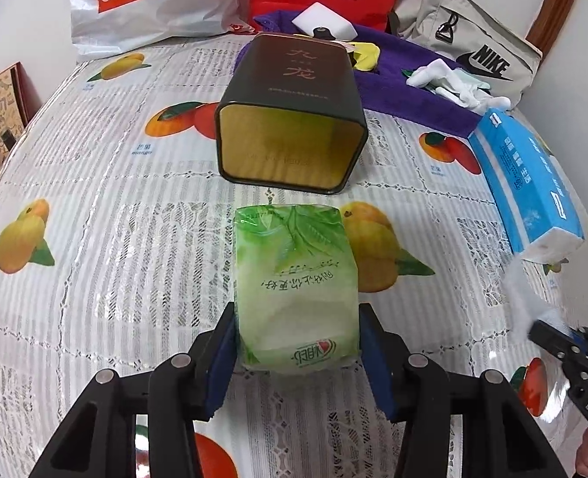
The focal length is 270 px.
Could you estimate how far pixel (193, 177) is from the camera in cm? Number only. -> 16.8
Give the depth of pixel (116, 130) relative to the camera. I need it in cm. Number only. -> 18.1
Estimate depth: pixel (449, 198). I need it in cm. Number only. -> 19.8
